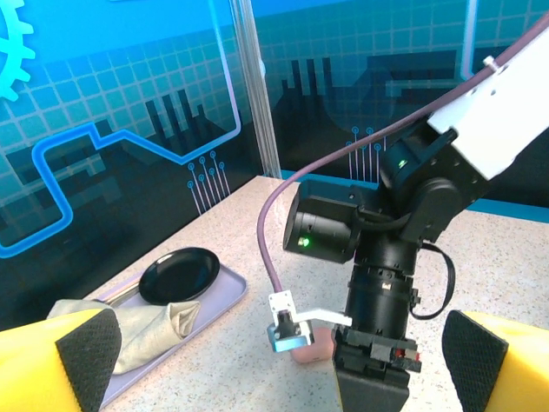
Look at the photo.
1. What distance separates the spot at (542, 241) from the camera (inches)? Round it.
It's 22 in away.
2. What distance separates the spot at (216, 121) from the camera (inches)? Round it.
It's 33 in away.
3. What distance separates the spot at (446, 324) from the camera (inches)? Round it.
It's 4 in away.
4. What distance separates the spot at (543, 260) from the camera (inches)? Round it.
It's 21 in away.
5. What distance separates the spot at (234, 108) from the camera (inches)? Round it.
It's 35 in away.
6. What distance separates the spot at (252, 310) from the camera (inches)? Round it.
It's 21 in away.
